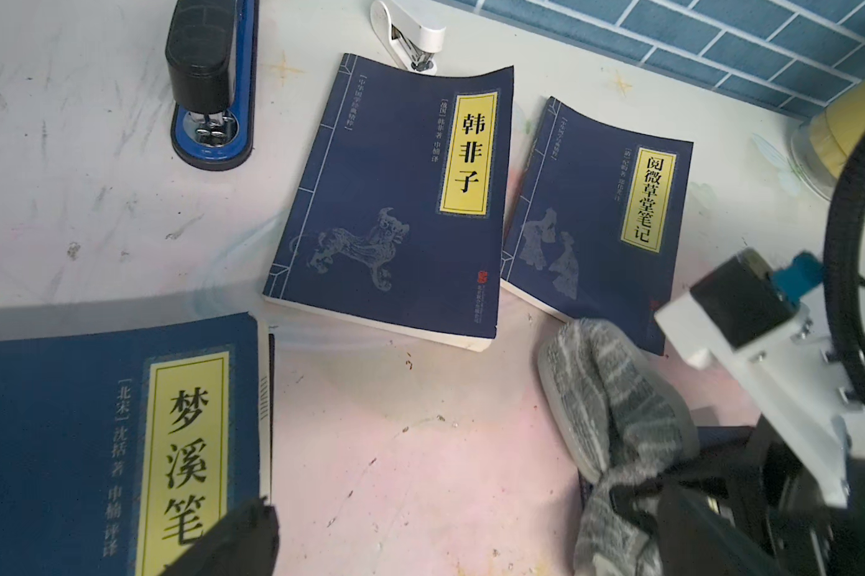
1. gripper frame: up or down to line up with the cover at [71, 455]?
down
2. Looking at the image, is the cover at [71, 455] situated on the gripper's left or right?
left
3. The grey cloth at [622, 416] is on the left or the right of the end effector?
right
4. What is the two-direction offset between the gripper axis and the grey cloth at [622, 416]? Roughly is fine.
87 millimeters to the right, 89 millimeters down
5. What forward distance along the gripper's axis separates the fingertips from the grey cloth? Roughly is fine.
about 109 millimeters
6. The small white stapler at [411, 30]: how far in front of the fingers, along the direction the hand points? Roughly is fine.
about 278 millimeters
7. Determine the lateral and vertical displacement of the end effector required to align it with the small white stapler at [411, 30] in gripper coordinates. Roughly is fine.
40 millimeters to the left, 91 millimeters up
